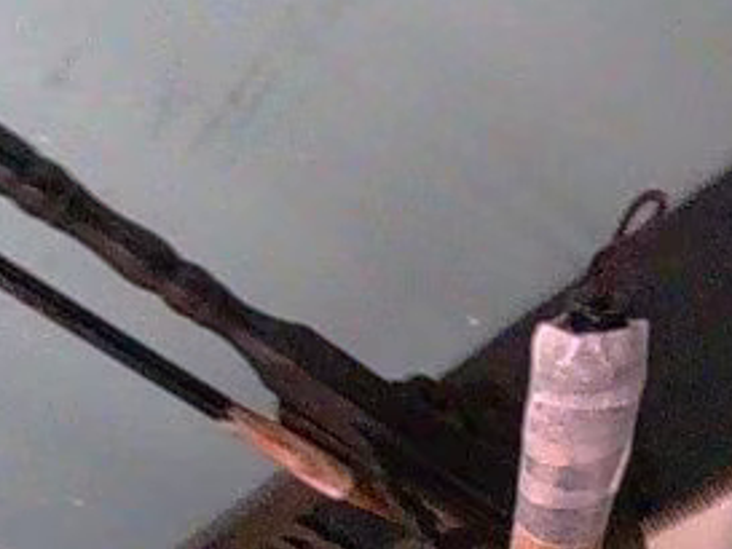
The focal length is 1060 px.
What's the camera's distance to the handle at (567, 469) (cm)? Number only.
12.7

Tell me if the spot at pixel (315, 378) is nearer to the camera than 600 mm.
yes

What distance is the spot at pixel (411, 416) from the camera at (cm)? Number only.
27.9

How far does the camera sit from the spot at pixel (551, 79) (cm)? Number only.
40.1

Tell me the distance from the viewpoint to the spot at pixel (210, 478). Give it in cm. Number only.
60.8

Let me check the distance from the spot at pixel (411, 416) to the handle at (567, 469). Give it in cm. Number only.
15.4

